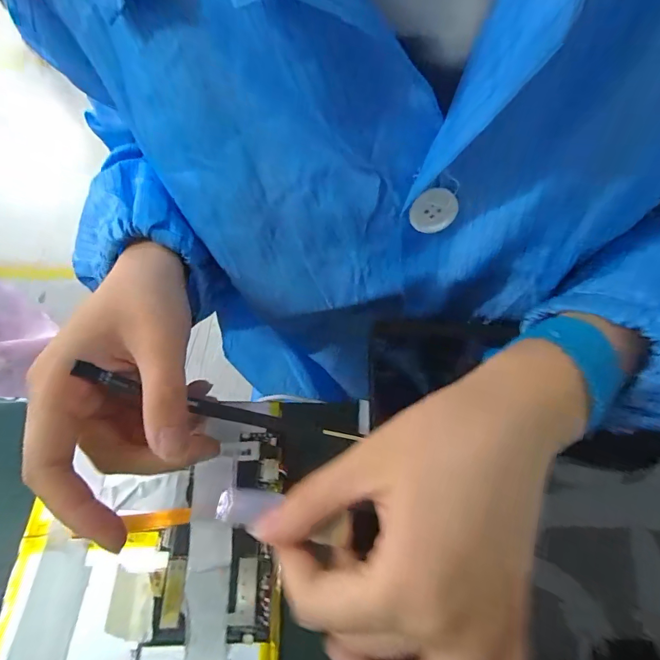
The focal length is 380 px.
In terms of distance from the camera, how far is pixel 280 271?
212 millimetres

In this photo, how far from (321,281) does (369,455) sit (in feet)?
0.340

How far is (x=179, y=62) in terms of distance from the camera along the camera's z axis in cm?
15.0

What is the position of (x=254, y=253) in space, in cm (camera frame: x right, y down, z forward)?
(-4.0, -4.1, 20.7)

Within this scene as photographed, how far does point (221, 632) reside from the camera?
0.544ft

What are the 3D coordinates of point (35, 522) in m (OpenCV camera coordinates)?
(-0.146, 0.095, 0.190)

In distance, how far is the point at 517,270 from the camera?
0.567ft

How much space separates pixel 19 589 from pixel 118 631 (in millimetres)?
53

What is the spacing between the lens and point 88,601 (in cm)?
17.4

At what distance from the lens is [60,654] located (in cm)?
16.4

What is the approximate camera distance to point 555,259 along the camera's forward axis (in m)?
0.161

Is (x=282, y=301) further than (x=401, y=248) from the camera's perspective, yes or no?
Yes

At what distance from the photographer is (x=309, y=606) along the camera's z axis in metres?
0.122

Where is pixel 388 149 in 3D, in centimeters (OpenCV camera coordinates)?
(2.2, -6.8, 14.5)

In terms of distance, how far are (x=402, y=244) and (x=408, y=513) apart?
0.118m

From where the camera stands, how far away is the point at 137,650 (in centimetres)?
16.5

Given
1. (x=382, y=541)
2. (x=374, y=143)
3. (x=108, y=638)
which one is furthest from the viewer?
(x=108, y=638)

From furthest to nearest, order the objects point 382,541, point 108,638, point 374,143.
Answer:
point 108,638 → point 374,143 → point 382,541

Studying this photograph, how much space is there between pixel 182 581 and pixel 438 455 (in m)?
0.138

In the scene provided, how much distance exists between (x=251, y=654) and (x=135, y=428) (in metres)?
0.110

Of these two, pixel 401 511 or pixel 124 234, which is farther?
pixel 124 234

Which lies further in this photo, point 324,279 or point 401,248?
point 324,279

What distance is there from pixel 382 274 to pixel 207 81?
0.111m
